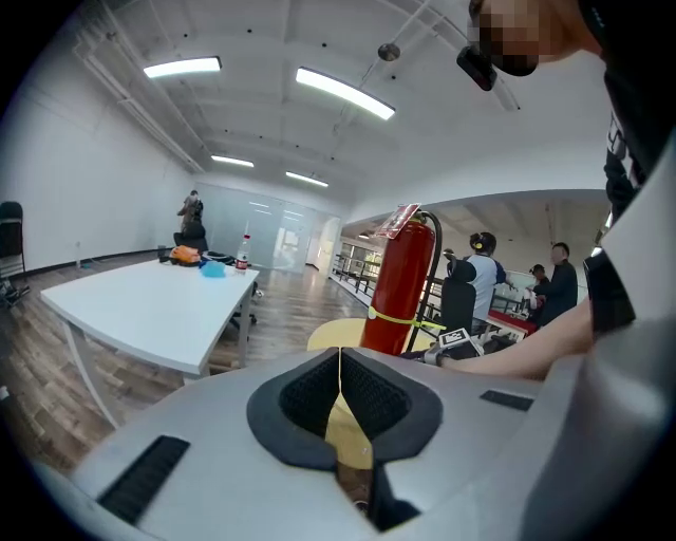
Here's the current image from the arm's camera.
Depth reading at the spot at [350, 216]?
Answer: roughly 5.43 m
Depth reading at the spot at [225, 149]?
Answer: roughly 3.69 m
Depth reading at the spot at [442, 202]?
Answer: roughly 2.13 m
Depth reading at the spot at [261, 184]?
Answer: roughly 4.63 m
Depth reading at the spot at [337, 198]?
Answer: roughly 5.48 m
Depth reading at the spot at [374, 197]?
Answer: roughly 4.10 m
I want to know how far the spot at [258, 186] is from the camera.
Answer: roughly 4.61 m
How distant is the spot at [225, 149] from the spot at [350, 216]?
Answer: roughly 4.75 m
